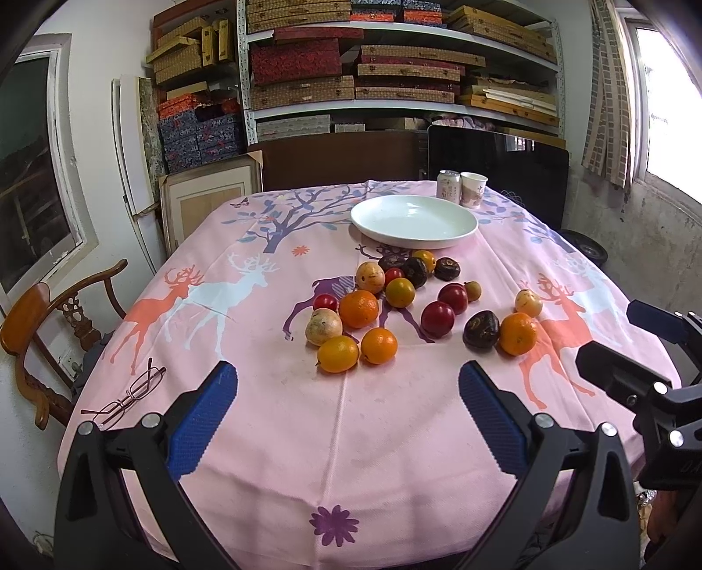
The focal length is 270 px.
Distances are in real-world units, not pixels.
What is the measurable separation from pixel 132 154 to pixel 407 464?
1.695m

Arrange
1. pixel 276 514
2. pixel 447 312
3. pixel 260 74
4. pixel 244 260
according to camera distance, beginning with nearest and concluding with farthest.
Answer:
pixel 276 514 → pixel 447 312 → pixel 244 260 → pixel 260 74

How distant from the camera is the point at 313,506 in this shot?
14.9cm

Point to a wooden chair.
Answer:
[24, 318]

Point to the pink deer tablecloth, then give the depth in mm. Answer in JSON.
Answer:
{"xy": [271, 421], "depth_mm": 216}

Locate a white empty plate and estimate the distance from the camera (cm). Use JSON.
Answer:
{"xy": [413, 221], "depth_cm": 55.5}

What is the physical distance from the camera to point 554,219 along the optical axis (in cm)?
129.6

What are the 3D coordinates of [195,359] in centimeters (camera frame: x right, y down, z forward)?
(-17.5, 8.1, 26.9)

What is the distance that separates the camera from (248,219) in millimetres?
631

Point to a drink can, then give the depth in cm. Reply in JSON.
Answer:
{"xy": [448, 186], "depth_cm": 60.5}

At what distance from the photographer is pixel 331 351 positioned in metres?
0.253

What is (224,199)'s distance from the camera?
50.40 inches

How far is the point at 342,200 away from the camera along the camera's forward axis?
2.270 ft

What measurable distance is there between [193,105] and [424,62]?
4.334 ft

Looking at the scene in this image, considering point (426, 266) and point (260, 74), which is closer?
point (426, 266)

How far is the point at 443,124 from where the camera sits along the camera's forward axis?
47.67 inches

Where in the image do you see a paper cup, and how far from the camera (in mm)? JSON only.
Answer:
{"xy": [473, 189], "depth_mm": 596}

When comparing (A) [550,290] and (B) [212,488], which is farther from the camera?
(A) [550,290]

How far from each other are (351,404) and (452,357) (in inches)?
4.66

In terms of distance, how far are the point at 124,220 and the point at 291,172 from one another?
95.3 centimetres

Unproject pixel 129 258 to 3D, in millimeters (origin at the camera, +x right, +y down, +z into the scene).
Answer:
(-1154, -161, 1084)

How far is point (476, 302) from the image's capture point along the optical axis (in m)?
0.338
